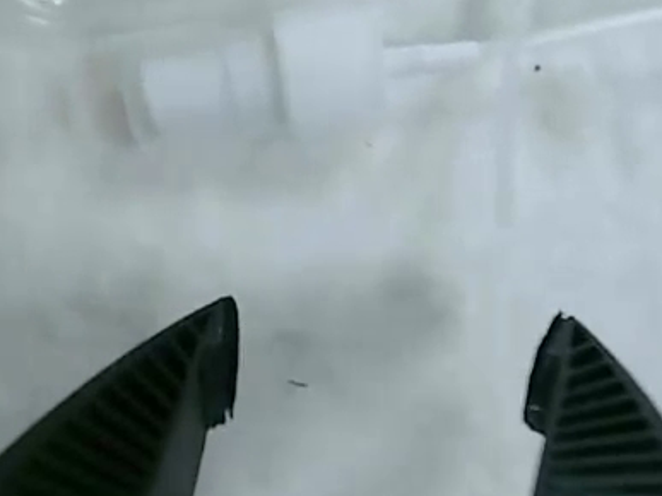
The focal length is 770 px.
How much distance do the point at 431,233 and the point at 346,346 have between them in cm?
2.7

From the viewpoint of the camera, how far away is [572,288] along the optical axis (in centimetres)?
15.1

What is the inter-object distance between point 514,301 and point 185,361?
6.7 cm

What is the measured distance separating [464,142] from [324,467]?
67 mm

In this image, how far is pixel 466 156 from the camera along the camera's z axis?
150 millimetres

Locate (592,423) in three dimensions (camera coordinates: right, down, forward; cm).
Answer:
(3.4, 2.3, 10.4)

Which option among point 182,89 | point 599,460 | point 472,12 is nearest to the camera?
point 599,460

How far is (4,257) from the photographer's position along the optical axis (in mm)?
136

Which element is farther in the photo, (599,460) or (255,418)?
(255,418)

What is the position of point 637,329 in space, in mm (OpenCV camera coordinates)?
(59, 16, 152)

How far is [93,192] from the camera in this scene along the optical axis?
13.9cm

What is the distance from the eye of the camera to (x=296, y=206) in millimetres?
144

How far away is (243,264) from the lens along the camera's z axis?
14.2cm

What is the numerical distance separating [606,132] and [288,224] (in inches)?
2.56

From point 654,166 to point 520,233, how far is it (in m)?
0.030

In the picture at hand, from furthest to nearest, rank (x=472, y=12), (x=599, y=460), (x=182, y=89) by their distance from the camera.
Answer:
(x=472, y=12)
(x=182, y=89)
(x=599, y=460)

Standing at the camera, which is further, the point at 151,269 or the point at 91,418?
the point at 151,269

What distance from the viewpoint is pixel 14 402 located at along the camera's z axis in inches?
5.30

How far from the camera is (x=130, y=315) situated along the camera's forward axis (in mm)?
139

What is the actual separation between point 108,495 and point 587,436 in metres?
0.060

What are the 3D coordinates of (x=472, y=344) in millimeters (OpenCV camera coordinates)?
(27, 18, 148)

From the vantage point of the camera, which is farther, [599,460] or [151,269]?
[151,269]

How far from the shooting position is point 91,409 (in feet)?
0.335
